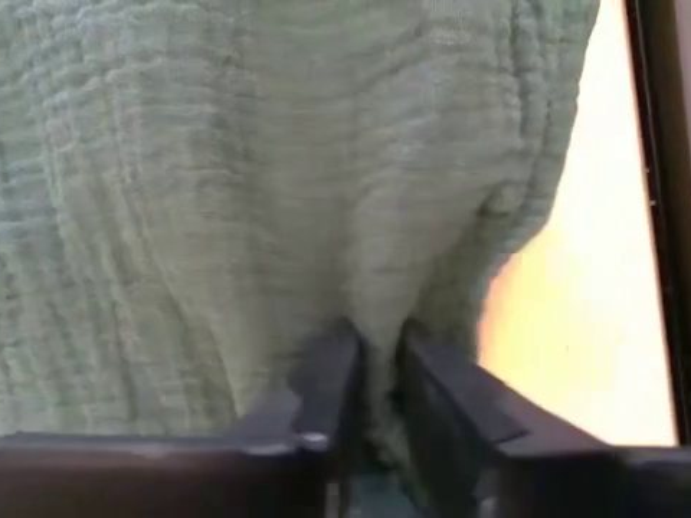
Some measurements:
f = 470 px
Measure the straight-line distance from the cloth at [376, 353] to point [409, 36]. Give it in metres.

0.069 m

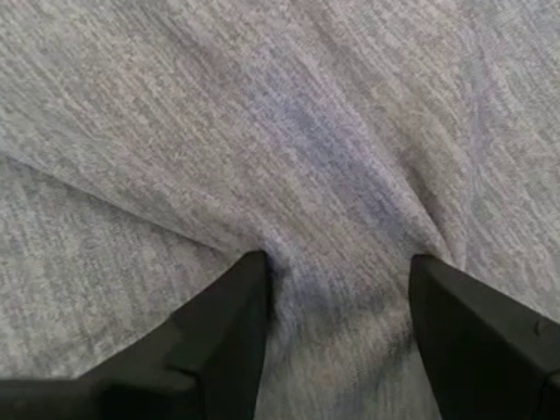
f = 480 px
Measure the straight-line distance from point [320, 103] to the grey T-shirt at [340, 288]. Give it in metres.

0.039 m

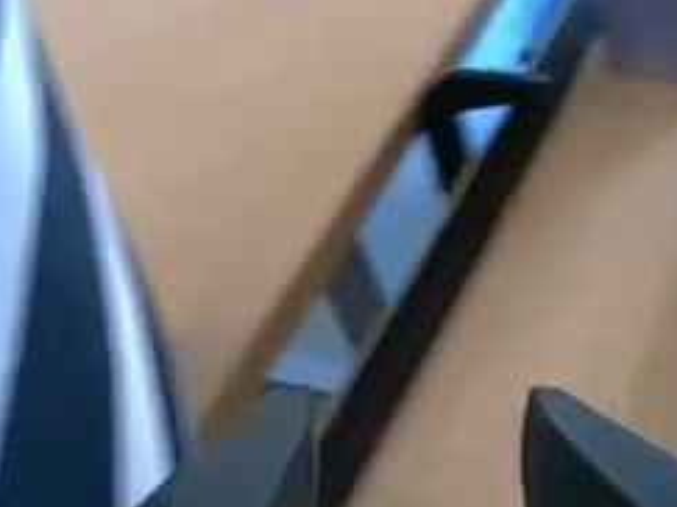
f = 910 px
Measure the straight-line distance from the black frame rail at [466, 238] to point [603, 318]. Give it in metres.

0.091 m

